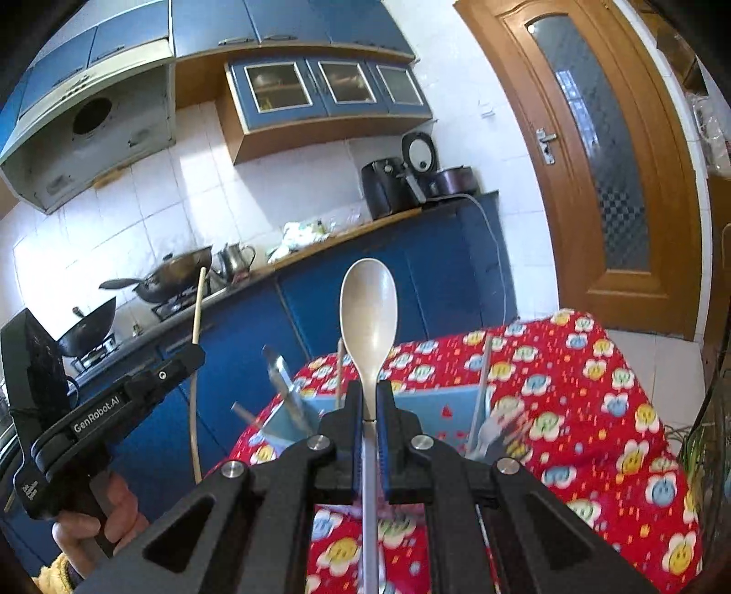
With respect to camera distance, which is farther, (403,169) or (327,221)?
(327,221)

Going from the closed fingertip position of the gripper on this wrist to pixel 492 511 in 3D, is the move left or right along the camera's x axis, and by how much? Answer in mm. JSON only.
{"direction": "right", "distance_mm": 32}

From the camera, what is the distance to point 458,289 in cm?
119.3

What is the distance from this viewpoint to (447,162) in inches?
56.21

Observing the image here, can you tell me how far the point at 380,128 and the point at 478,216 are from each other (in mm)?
722

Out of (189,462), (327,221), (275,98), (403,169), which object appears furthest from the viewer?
(327,221)

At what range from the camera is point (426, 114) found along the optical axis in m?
1.267

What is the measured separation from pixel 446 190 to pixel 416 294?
2.099 ft

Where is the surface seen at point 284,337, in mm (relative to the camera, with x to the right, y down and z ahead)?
(-233, 56, 778)

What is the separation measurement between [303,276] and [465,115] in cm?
127.6

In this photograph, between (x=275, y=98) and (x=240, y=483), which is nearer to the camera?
(x=240, y=483)

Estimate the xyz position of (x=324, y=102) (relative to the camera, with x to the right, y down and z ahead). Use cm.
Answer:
(-18.0, -92.8, 93.9)

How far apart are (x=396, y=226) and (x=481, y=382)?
0.863 m

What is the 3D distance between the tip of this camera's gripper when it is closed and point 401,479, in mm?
63

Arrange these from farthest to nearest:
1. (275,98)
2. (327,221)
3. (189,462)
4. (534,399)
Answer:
(327,221)
(275,98)
(189,462)
(534,399)

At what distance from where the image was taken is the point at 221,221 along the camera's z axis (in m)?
1.067

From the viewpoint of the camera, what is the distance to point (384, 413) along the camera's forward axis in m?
0.096

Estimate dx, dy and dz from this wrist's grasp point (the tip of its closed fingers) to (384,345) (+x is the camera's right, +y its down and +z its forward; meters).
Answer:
(0.007, -0.024, 0.001)

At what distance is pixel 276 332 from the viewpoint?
0.762 meters

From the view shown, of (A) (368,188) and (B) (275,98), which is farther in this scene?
(A) (368,188)

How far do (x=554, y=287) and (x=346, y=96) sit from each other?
143.2 cm

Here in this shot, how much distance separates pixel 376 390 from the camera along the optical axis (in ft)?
0.385

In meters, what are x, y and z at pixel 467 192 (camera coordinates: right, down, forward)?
(0.514, -0.638, 1.265)

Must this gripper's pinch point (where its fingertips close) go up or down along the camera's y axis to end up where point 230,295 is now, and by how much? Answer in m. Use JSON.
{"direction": "up", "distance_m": 0.093}

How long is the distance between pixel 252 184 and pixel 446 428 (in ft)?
4.244

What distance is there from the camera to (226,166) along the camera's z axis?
3.404 ft

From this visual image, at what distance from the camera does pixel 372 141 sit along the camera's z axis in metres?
1.424
